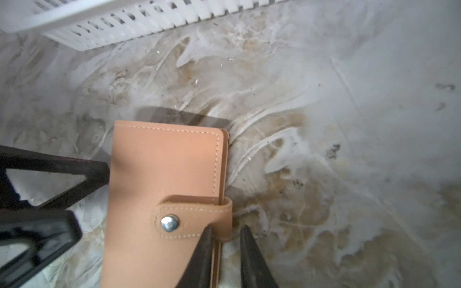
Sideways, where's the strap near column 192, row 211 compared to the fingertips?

left: 0.8 inches

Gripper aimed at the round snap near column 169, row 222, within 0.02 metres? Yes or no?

no

